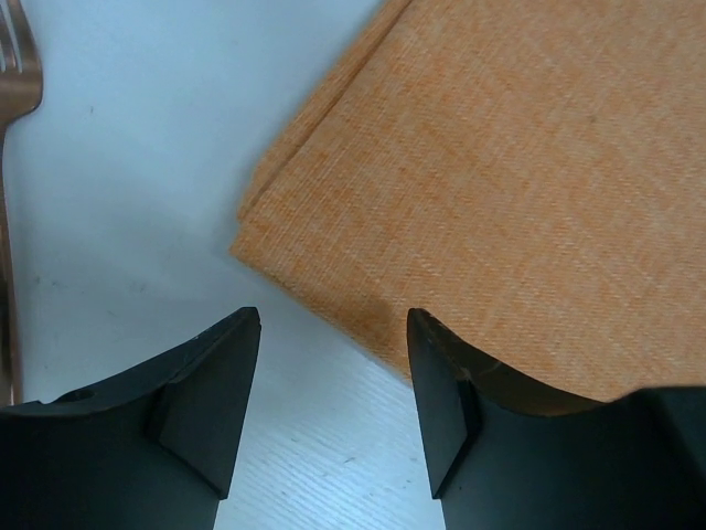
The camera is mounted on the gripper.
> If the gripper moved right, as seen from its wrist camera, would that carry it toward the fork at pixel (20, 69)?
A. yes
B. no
B.
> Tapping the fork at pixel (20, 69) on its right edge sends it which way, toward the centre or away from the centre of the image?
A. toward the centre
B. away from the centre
B.
